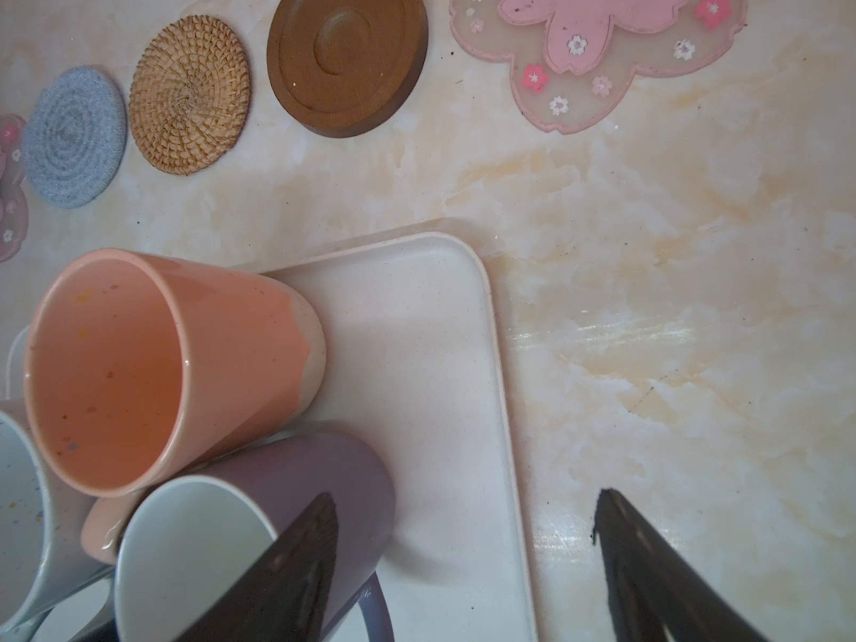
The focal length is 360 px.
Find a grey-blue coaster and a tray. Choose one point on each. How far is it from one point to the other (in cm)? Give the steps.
Grey-blue coaster: pixel (74, 137), depth ~ 28.3 cm
Tray: pixel (413, 386), depth ~ 20.7 cm
Gap across the image ~ 32.6 cm
Depth gap = 28.3 - 20.7 = 7.6 cm
Distance = sqrt(gap across the image**2 + depth gap**2) = sqrt(32.6**2 + 7.6**2) = 33.5 cm
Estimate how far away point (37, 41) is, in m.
0.308
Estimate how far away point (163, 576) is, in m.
0.153
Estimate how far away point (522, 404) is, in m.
0.194
